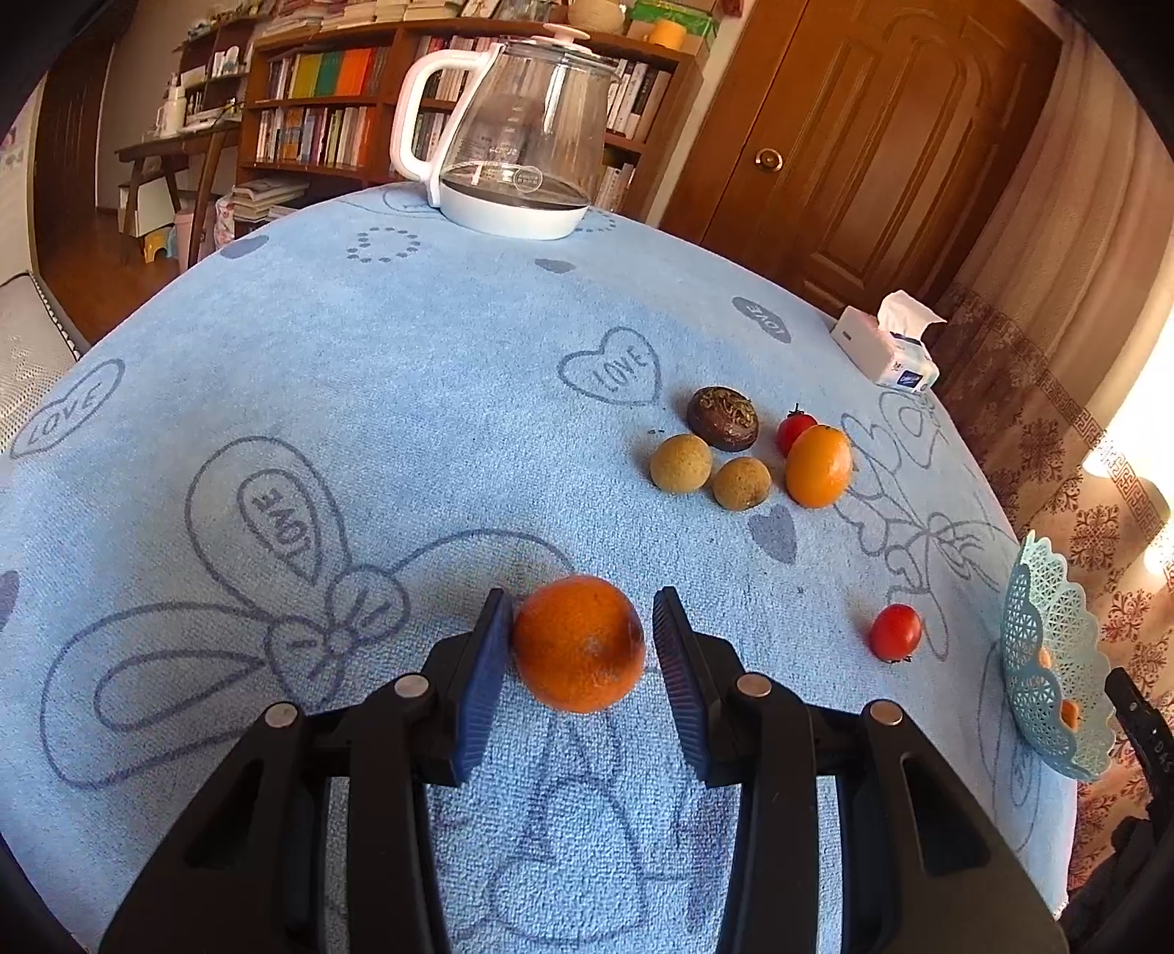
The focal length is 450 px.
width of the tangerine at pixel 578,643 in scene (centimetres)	3.3
